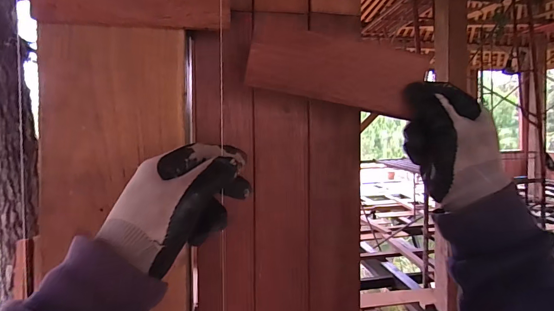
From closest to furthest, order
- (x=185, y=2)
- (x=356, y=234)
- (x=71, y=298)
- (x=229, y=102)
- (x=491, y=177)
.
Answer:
(x=71, y=298) → (x=491, y=177) → (x=185, y=2) → (x=229, y=102) → (x=356, y=234)

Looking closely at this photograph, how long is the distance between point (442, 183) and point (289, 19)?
0.807 feet

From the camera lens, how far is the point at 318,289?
1.440 ft

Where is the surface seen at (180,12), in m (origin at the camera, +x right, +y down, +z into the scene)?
(-0.095, -0.142, 0.338)

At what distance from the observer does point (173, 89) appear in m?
0.357

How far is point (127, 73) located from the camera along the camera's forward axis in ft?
1.141

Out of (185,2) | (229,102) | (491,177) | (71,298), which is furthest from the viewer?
(229,102)

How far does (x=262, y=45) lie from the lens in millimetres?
336

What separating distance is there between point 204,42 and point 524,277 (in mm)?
375

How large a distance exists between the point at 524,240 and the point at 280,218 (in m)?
0.243

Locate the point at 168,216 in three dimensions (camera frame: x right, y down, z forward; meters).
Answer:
(-0.076, 0.042, 0.251)

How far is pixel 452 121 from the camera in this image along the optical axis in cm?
30.2

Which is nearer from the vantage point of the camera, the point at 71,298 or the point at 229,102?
the point at 71,298

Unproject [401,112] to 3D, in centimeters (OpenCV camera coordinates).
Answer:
(12.5, -4.3, 34.1)

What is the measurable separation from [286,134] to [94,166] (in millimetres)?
204

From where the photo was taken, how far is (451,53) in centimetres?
235.3

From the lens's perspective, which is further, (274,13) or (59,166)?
(274,13)

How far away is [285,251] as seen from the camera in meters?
0.430

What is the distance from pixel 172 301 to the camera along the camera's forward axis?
1.235 ft

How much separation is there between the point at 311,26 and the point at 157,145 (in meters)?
0.222

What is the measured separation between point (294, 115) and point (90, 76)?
0.217m

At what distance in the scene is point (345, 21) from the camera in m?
0.405

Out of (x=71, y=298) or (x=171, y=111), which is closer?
(x=71, y=298)
